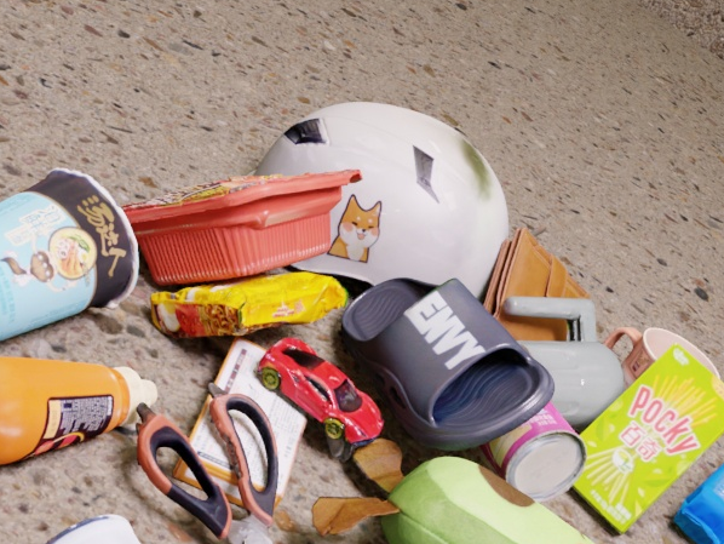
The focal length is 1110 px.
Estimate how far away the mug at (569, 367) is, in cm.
101.5
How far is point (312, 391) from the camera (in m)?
0.831
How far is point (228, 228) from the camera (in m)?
0.882
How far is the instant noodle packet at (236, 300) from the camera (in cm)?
89.2
